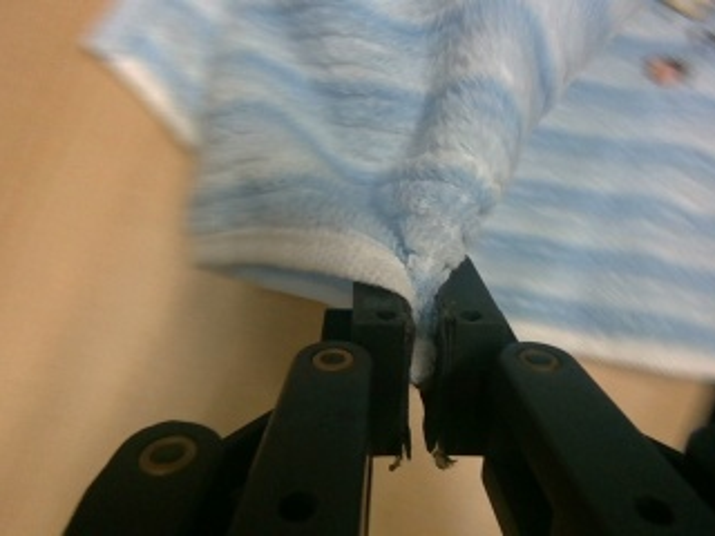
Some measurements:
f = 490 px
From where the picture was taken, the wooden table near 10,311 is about 17 cm away.
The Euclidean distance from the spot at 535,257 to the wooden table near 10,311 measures 18 cm.
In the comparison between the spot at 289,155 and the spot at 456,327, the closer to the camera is the spot at 456,327.
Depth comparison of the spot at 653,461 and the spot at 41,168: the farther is the spot at 41,168.
